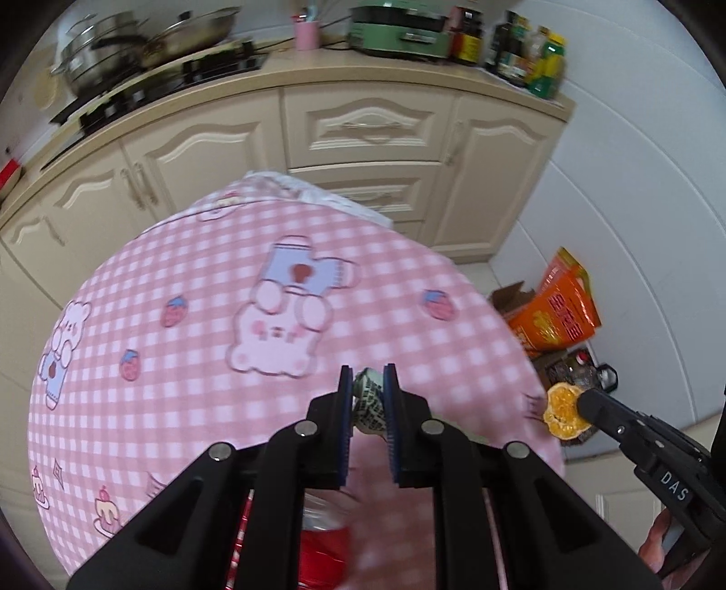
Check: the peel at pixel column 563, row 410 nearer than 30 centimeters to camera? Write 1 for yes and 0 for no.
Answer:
1
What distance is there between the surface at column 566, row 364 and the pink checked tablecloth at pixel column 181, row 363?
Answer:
Approximately 94.1 centimeters
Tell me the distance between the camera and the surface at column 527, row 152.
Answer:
Approximately 67.7 centimeters
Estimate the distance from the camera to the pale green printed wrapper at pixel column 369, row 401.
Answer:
Approximately 12.7 centimeters
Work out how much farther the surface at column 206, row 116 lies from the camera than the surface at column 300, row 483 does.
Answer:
Approximately 36.9 centimeters
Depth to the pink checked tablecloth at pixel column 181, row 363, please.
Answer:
Approximately 18.6 centimeters
